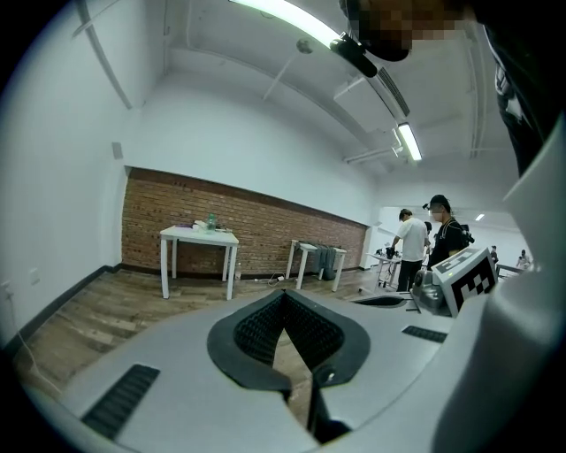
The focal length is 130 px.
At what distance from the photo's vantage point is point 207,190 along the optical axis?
1.72 meters

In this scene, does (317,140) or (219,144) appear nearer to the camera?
(219,144)

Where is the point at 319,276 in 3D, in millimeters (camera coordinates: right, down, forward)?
(780, 1081, 2661)

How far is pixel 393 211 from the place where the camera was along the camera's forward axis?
3.79 metres

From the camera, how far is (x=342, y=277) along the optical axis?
115.93 inches

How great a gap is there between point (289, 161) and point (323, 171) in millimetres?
806

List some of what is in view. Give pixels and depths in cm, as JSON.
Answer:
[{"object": "white worktop", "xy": [199, 233], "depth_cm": 138.7}]

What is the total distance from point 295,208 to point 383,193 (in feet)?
10.34

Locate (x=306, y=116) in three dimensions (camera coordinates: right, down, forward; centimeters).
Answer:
(46.1, -209.6, 215.2)

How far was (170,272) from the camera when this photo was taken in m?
1.52

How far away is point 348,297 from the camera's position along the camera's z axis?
1.97m

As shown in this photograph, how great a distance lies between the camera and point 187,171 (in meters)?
1.44

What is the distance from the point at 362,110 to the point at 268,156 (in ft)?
5.10

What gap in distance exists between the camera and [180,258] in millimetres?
1600

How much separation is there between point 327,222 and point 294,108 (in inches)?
94.96

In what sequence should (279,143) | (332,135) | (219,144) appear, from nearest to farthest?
(219,144)
(279,143)
(332,135)

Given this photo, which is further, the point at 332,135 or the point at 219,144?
the point at 332,135

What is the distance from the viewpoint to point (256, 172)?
190.0 centimetres
